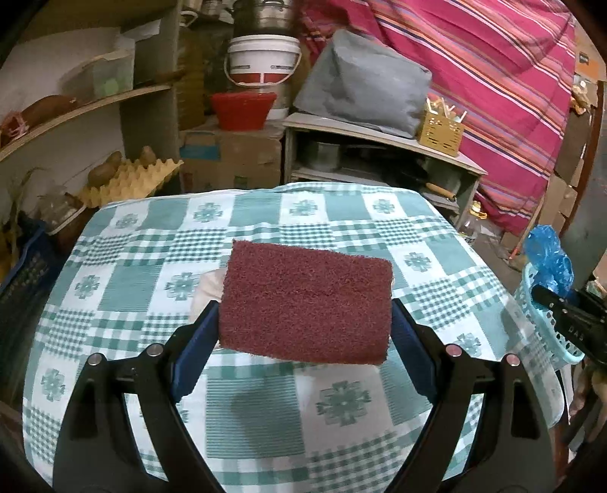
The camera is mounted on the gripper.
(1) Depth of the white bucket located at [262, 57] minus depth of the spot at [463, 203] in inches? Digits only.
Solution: -4.2
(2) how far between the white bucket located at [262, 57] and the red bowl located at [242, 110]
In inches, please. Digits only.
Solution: 11.3
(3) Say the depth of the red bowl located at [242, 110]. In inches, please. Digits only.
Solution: 25.5
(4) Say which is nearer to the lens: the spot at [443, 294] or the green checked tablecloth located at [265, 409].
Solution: green checked tablecloth located at [265, 409]
